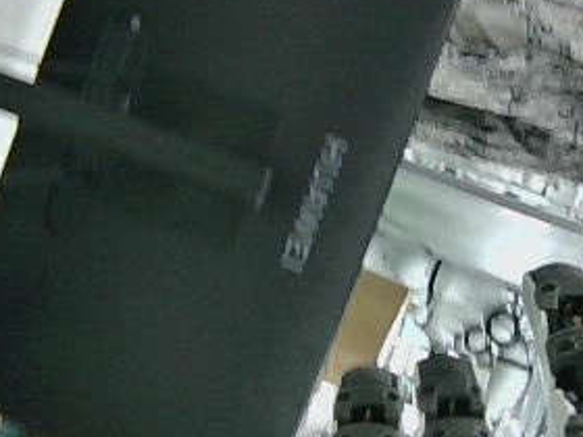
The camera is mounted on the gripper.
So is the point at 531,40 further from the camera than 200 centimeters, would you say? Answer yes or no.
no
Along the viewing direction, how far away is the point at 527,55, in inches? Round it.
approx. 59 inches
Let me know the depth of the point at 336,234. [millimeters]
approx. 750 millimeters
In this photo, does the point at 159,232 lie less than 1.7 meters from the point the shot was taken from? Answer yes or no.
yes
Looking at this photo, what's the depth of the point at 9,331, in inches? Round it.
approx. 33 inches
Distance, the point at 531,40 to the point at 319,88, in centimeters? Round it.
approx. 83 centimeters
